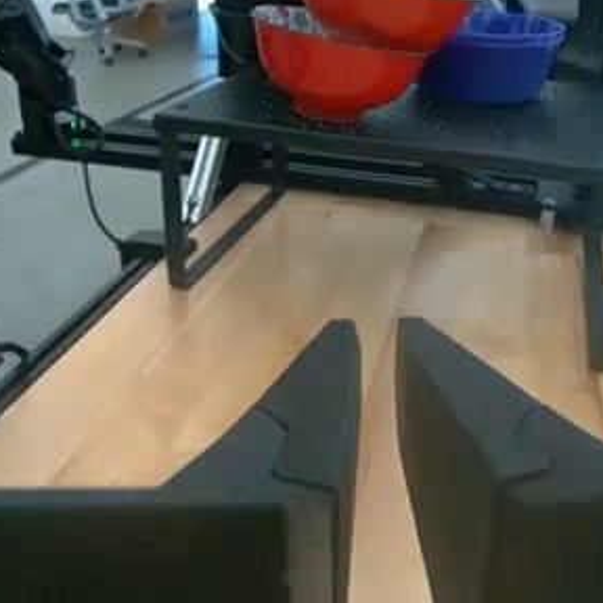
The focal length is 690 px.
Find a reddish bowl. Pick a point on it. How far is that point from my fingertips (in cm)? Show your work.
Where the fingertips would meet: pixel (381, 348), depth ≈ 10.9 cm
Reddish bowl: pixel (344, 78), depth ≈ 41.2 cm
Ahead = object depth - fingertip depth = 41.2 - 10.9 = 30.3 cm
Right of the fingertips ≈ 0.7 cm
Down from the fingertips ≈ -11.1 cm
Straight-line distance = √(ahead² + right² + down²) = √(30.3² + 0.7² + (-11.1)²) = 32.3 cm
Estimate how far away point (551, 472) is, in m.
0.061
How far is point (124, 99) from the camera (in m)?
3.653
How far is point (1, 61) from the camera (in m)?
0.709
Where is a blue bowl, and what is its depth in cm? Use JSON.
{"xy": [493, 68], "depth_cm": 47.1}
